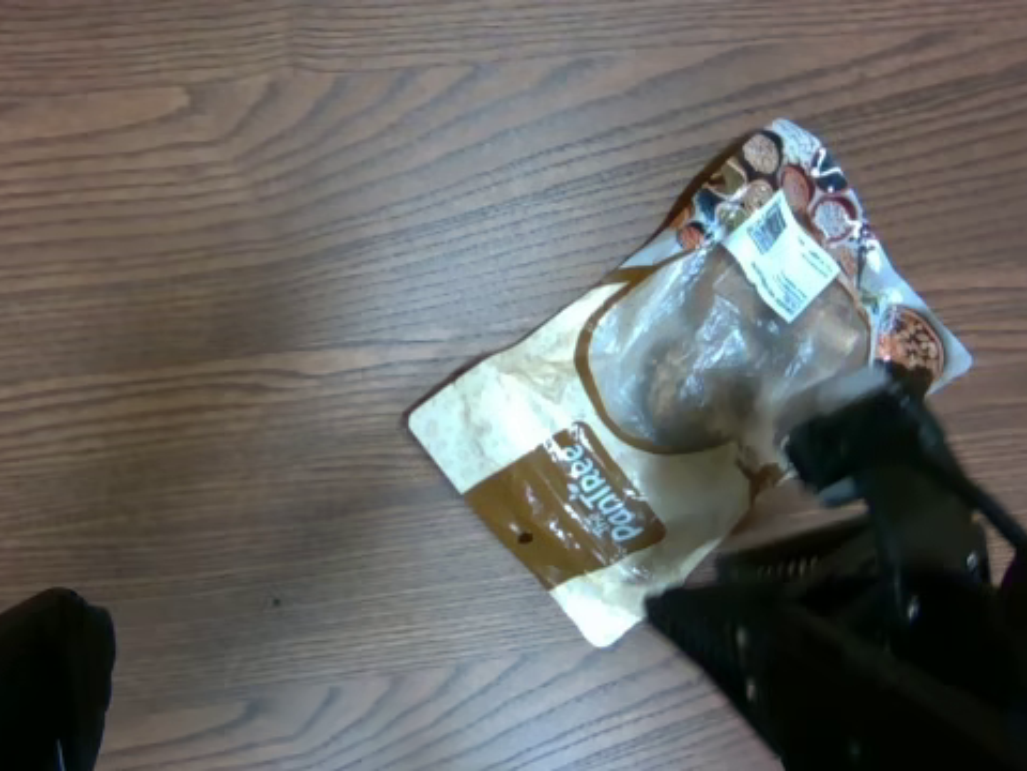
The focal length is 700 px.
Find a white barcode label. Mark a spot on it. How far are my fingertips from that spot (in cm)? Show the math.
Where the fingertips would meet: pixel (426, 632), depth ~ 9.5 cm
White barcode label: pixel (788, 266), depth ~ 32.3 cm
Forward = object depth - fingertip depth = 32.3 - 9.5 = 22.8 cm
Right of the fingertips ~ 16.7 cm
Down from the fingertips ~ -9.0 cm
Total distance = sqrt(forward**2 + right**2 + down**2) = sqrt(22.8**2 + 16.7**2 + (-9.0)**2) = 29.7 cm
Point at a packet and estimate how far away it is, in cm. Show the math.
Position in the image: (604, 431)
Opposite edges: (495, 532), (876, 238)
Apparent span = sqrt((876 - 495)**2 + (532 - 238)**2) = 481 px
Real span ~ 23.3 cm
Depth = focal length * real span / apparent span = 700 * 23.3 / 481 = 33.9 cm
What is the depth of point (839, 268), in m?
0.327
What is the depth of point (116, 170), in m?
0.307
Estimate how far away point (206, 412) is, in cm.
31.9
